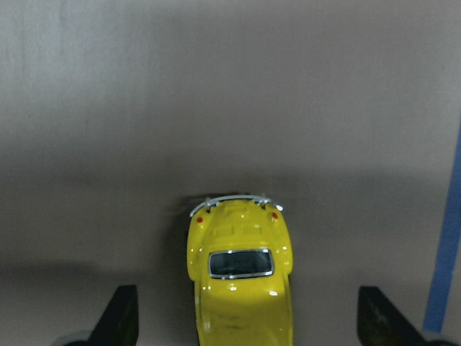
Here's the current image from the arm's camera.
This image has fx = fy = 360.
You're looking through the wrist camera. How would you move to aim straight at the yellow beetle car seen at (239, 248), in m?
Correction is 0.003 m left and 0.027 m up.
